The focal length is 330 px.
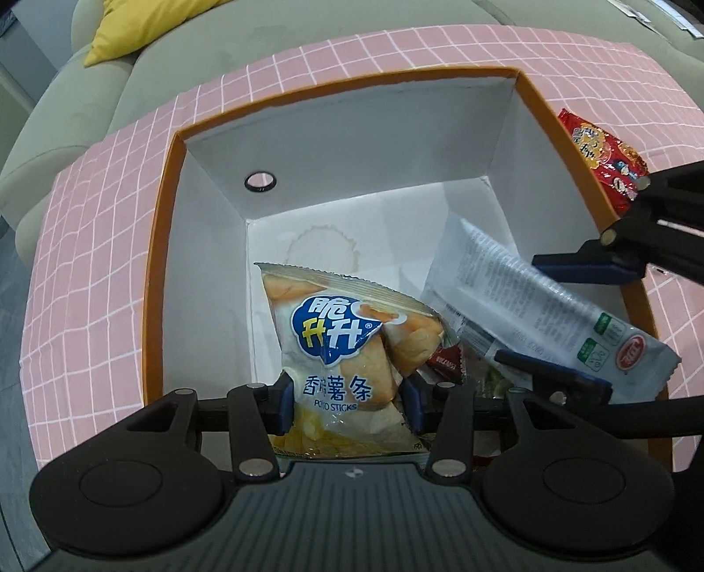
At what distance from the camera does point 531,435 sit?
0.064 m

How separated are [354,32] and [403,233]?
336 mm

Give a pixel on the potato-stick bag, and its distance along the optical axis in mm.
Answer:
(339, 352), 110 mm

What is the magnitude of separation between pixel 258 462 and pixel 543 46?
1.772ft

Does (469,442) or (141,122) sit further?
(141,122)

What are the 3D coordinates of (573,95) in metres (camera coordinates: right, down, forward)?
(0.259, -0.234, 0.268)

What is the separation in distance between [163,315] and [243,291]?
103 mm

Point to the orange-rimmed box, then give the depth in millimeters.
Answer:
(159, 247), 136 millimeters

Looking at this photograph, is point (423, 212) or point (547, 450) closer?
point (547, 450)

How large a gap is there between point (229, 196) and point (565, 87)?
390mm

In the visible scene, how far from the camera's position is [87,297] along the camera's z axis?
0.263 m

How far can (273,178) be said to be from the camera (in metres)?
0.215

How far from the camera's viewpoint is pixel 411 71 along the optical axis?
0.477 feet

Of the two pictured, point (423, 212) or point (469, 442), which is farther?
point (423, 212)

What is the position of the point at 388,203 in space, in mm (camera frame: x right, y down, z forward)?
(27, -70, 245)

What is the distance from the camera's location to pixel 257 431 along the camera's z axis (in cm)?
7.3

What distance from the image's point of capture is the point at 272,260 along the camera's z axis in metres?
0.244

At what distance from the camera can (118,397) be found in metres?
0.224

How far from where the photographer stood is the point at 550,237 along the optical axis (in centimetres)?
16.9
